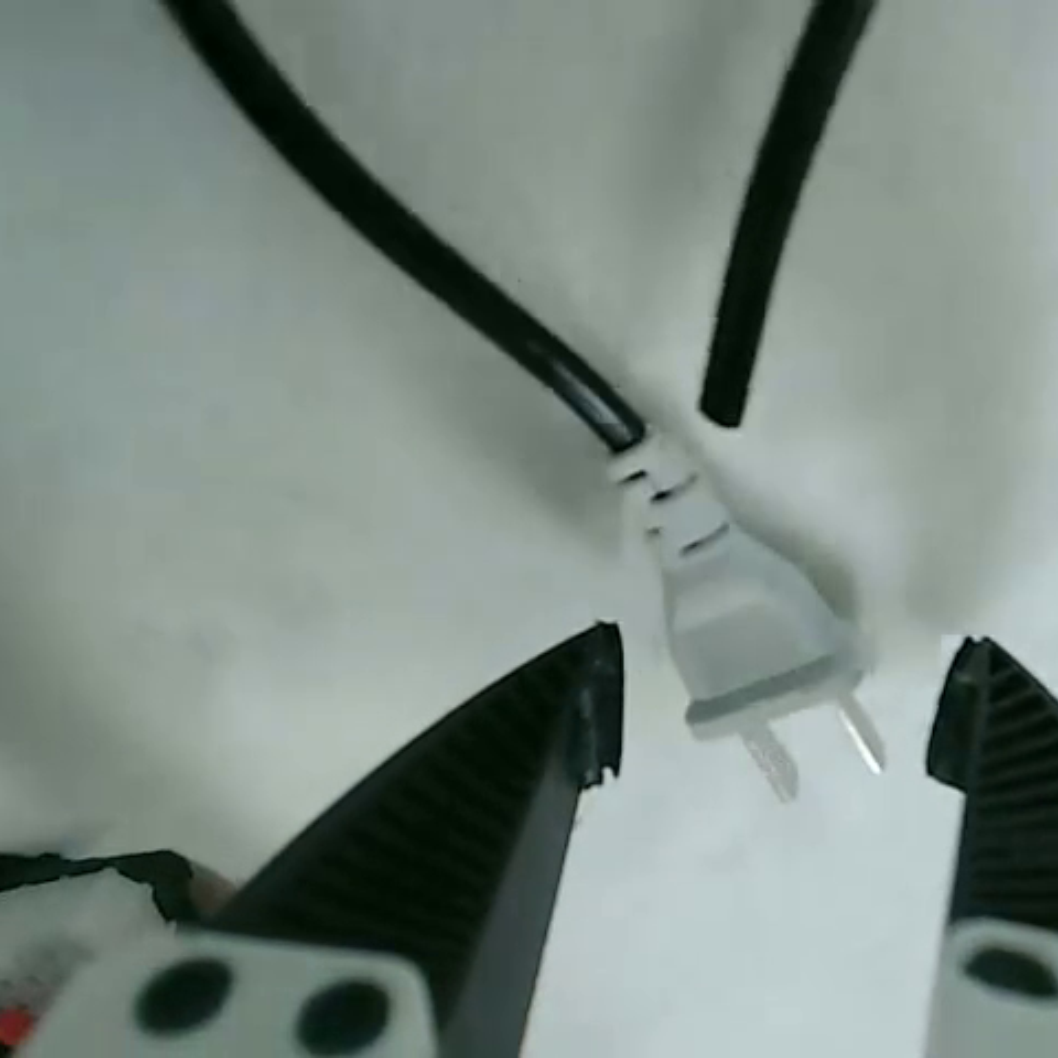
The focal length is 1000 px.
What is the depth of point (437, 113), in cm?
10.1
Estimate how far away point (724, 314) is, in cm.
10.3
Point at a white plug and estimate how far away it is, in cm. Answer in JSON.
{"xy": [759, 649], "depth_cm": 12.5}
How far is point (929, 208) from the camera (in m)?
0.10
